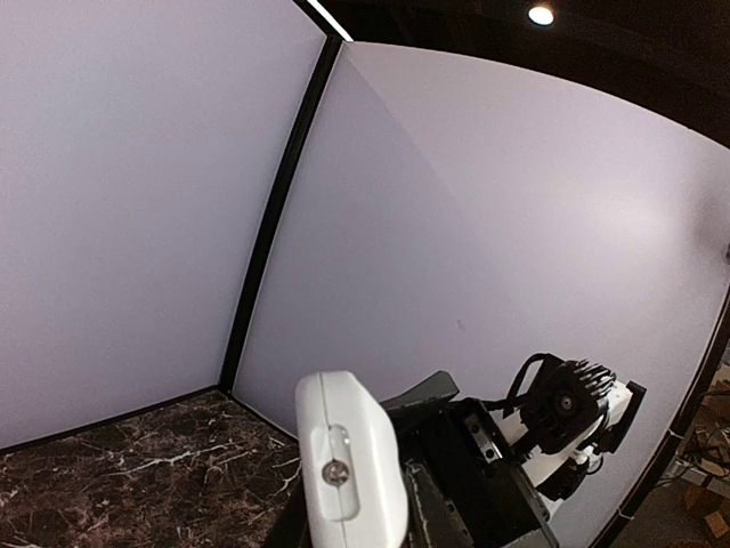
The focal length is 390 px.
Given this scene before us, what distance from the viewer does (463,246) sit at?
0.758 metres

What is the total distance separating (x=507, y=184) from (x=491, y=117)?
0.146 meters

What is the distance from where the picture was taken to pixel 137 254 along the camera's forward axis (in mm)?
646

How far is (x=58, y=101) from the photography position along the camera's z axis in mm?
408

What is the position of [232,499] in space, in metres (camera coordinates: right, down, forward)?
(-0.221, 0.399, 0.598)

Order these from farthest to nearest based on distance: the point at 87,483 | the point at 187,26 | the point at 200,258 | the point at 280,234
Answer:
the point at 280,234 > the point at 200,258 > the point at 187,26 > the point at 87,483

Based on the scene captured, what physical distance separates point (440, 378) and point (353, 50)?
34.24 inches

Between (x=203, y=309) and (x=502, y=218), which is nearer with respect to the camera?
(x=502, y=218)

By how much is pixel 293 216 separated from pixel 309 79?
0.346 meters

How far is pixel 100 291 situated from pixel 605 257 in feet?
3.035

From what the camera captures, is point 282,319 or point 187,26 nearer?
point 187,26

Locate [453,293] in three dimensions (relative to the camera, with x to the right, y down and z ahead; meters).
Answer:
(0.196, 0.037, 0.769)

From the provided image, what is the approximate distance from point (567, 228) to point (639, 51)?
2.224 m

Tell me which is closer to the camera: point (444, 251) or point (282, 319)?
point (444, 251)

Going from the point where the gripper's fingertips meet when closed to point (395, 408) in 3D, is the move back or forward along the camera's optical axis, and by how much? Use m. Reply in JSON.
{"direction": "forward", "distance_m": 0.116}

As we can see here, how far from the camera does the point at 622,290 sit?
0.619 metres

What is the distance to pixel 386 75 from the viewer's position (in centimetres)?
81.9

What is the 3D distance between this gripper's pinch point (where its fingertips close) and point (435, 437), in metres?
0.164

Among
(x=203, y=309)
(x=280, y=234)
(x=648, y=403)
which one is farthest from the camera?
(x=280, y=234)

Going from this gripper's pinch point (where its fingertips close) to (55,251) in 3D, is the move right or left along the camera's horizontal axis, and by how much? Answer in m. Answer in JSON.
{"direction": "left", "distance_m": 0.476}

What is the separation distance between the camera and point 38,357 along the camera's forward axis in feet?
1.645

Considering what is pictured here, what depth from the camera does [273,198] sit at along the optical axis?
36.81 inches

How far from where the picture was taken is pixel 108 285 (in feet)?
1.994

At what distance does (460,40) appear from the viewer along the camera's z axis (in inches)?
103.47

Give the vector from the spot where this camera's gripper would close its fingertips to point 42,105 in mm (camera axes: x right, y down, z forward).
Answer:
(-441, -292, 297)

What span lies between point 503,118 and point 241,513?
89.2cm

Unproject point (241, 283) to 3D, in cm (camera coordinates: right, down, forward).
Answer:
(-28.8, 2.0, 95.9)
